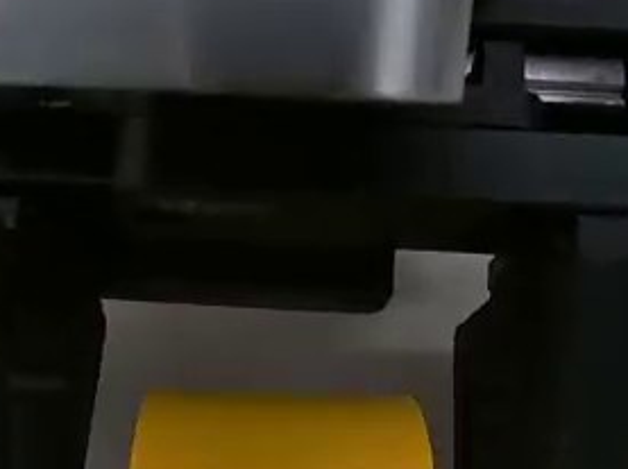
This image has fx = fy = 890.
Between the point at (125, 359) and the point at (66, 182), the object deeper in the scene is the point at (125, 359).
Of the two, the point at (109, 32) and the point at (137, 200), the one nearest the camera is the point at (109, 32).
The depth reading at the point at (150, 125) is 0.09 m.
